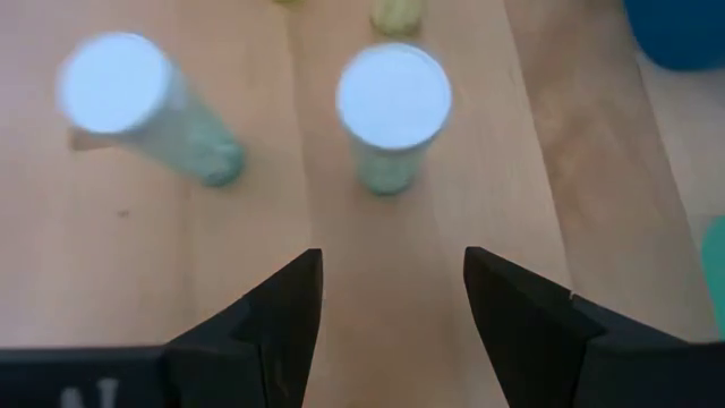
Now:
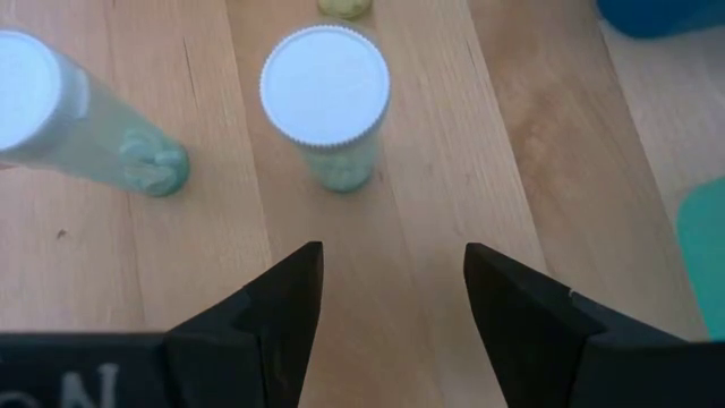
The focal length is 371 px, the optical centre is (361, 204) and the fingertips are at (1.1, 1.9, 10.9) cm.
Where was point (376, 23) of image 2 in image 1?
[424, 41]
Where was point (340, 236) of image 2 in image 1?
[376, 235]
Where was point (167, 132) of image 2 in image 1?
[224, 128]
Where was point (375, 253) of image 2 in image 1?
[408, 253]
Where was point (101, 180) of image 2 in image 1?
[171, 166]
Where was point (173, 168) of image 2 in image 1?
[228, 161]
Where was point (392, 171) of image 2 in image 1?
[432, 178]
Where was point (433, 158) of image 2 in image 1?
[470, 168]
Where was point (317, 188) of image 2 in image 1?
[360, 189]
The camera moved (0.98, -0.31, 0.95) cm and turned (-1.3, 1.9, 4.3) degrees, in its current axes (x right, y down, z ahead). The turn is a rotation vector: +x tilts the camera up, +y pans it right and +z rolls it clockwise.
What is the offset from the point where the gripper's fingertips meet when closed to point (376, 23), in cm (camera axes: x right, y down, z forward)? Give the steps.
Match in image 1: (424, 41)
Lens distortion: small
With the camera's turn undone = (424, 41) rotated by (1.3, -1.9, -4.3) degrees = (399, 28)
Shift in x = 399 - 376 = 23 px
Pixels from centre = 399 - 361 = 38 px
Depth = (focal length * move right - pixels from centre * move ahead) / shift = (371 * 0.98 - 38 * 0.95) / 23 = (363.58 - 36.1) / 23 = 327.48 / 23 = 14.2 cm
Right of the camera = (x - centre x) * depth / focal length = (376 - 361) * 14.2 / 371 = 0.6 cm
Down from the camera = (y - centre y) * depth / focal length = (23 - 204) * 14.2 / 371 = -6.9 cm
Offset = (right, down, depth) - fingertips = (0.6, -6.9, 14.2) - (1.1, 1.9, 10.9) = (-0.5, -8.8, 3.3) cm
Between the fingers? no
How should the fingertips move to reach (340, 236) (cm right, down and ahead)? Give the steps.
Match in image 1: (376, 235)
Lens distortion: small
With the camera's turn undone = (376, 235) rotated by (1.3, -1.9, -4.3) degrees = (366, 226)
Shift in x = 366 - 340 = 26 px
Pixels from centre = 366 - 361 = 5 px
Depth = (focal length * move right - pixels from centre * move ahead) / shift = (371 * 0.98 - 5 * 0.95) / 26 = (363.58 - 4.75) / 26 = 358.83 / 26 = 13.8 cm
Right of the camera = (x - centre x) * depth / focal length = (340 - 361) * 13.8 / 371 = -0.8 cm
Down from the camera = (y - centre y) * depth / focal length = (236 - 204) * 13.8 / 371 = 1.2 cm
Offset = (right, down, depth) - fingertips = (-0.8, 1.2, 13.8) - (1.1, 1.9, 10.9) = (-1.9, -0.7, 2.9) cm
Between the fingers? no
